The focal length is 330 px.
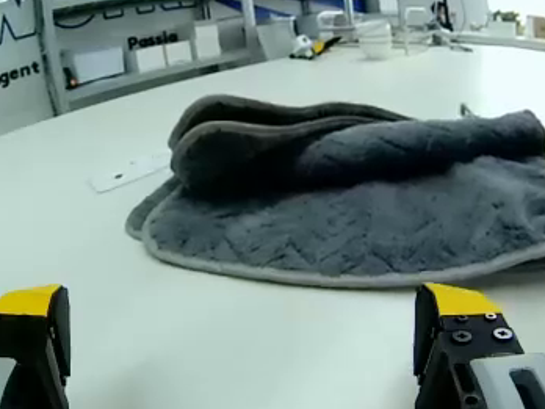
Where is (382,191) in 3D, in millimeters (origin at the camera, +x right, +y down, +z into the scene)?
(78, -7, 226)

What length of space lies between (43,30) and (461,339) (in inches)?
98.14

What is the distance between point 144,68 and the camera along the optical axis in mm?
2026

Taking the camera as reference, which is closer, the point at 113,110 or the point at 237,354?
the point at 237,354

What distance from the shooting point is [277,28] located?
7.559 feet

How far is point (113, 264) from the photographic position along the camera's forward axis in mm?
211

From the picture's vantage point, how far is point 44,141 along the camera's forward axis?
1.707 ft

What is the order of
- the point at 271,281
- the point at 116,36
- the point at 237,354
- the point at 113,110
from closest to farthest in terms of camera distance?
1. the point at 237,354
2. the point at 271,281
3. the point at 113,110
4. the point at 116,36

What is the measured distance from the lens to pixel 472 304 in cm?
9.2

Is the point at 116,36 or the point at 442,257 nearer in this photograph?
the point at 442,257

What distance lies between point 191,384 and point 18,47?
250.4 cm

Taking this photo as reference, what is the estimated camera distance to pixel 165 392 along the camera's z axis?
0.13 m

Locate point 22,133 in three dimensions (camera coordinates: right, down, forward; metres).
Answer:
(-0.584, -0.141, 0.607)

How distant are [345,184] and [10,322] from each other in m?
0.22

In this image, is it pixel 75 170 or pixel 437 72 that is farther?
pixel 437 72

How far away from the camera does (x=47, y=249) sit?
0.22 metres

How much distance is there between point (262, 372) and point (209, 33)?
8.514ft

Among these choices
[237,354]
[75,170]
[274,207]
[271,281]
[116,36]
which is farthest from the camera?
[116,36]

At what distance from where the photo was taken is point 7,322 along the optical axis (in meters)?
0.07

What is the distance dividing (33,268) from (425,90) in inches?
25.55

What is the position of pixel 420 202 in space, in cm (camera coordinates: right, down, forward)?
(10.1, 0.2, 21.2)

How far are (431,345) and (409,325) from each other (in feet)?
0.22

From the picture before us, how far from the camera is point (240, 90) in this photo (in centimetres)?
70.8
